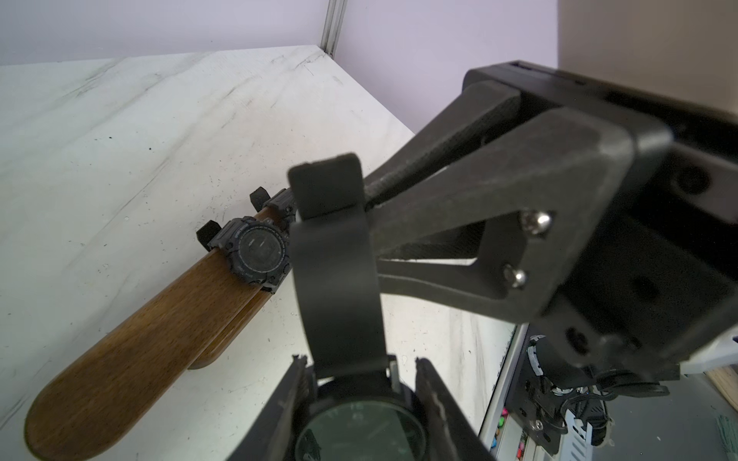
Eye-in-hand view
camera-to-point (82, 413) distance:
0.14 m.
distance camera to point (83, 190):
0.28 m.
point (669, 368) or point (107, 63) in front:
Point (669, 368).
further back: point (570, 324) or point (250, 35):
Point (250, 35).
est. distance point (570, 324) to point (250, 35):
0.70 m.
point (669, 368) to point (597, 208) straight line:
0.05 m.
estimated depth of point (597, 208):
0.06 m.
